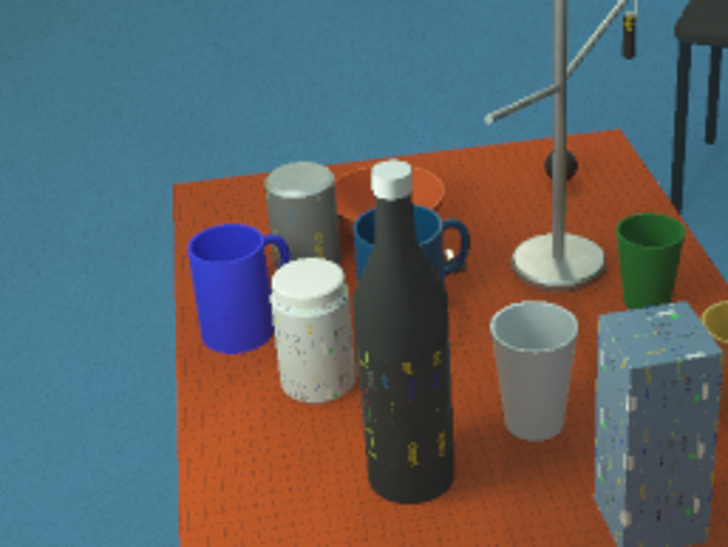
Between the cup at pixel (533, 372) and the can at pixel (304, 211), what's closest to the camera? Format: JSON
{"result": "cup"}

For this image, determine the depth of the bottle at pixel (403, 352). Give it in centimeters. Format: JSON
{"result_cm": 103}

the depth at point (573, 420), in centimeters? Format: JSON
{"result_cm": 119}

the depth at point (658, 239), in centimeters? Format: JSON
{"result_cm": 133}

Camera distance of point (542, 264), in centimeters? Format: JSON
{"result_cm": 139}

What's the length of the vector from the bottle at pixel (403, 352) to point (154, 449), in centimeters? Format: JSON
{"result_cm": 147}

